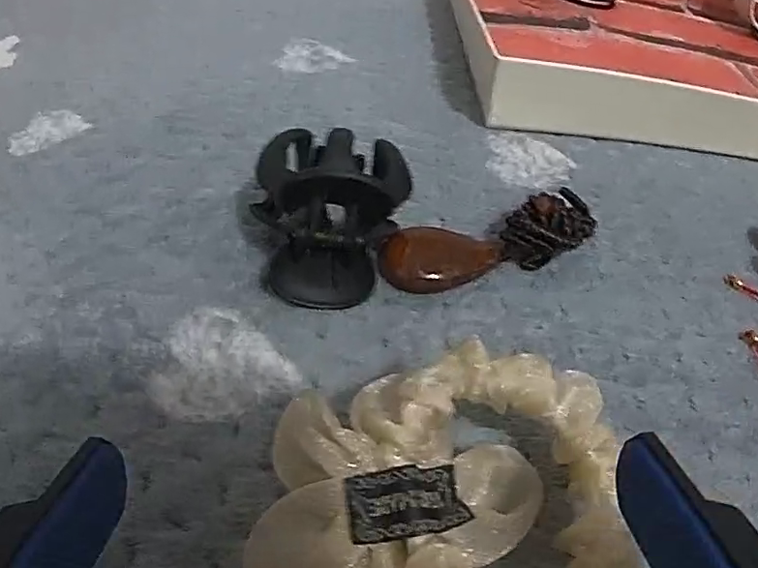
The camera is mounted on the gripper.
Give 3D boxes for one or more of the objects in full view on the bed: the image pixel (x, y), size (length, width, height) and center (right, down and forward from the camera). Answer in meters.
- black hair claw clip: [331, 211], [0.042, 0.041, 0.034], [-0.014, -0.019, 0.174] m

